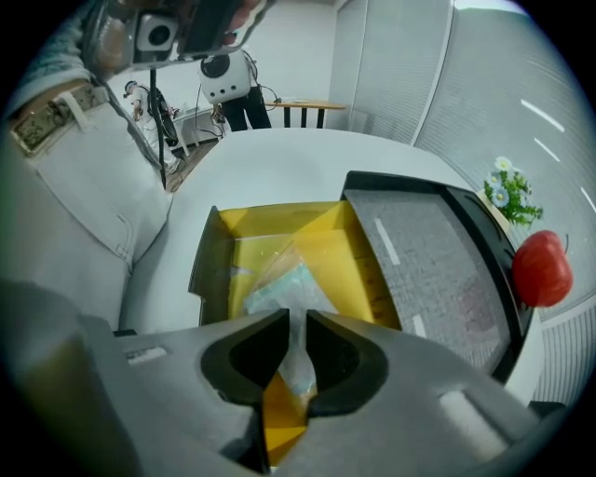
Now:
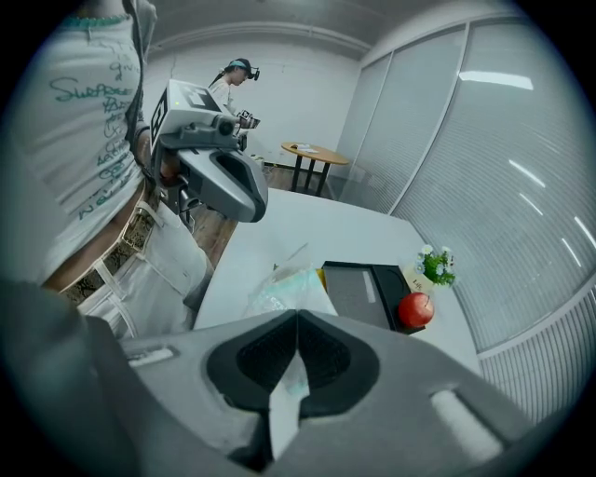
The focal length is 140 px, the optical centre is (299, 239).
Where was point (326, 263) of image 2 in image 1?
[351, 179]
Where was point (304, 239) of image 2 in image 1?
[295, 171]
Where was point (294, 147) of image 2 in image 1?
[278, 101]
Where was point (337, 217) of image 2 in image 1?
[346, 144]
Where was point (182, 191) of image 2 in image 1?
moved
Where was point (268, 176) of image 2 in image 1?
hidden
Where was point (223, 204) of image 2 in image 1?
moved
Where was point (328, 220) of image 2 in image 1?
[333, 147]
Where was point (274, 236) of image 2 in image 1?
[240, 175]
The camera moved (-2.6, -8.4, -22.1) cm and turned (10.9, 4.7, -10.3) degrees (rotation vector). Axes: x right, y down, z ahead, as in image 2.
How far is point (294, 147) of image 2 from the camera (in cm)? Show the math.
In image 1: (278, 101)
Lens distortion: too large to triangulate
Depth ≈ 164.9 cm
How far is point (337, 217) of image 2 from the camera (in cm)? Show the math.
In image 1: (346, 144)
Lens distortion: too large to triangulate
Depth ≈ 64.7 cm
